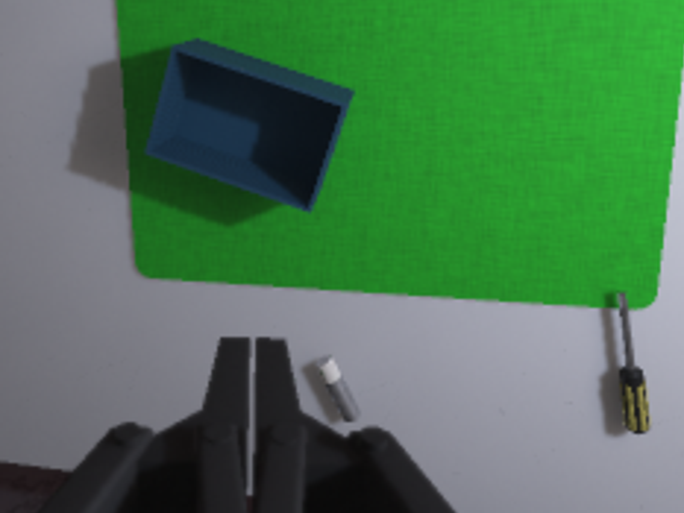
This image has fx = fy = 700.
[request] At what distance from the camera does the screwdriver at (x=632, y=379) appear?
[reply] 510 millimetres.
[request] Of the point at (x=559, y=455) and the point at (x=16, y=21), is the latter farther from the camera?
[reply] No.
[request] Find the depth of the bin at (x=248, y=121).
[reply] 478 millimetres.
[request] Tell me how far it is between the point at (x=456, y=153) and the bin at (x=248, y=121).
[reply] 144 millimetres.
[request] From the screwdriver at (x=632, y=379), how far is the battery at (x=339, y=388)?
[reply] 199 millimetres.
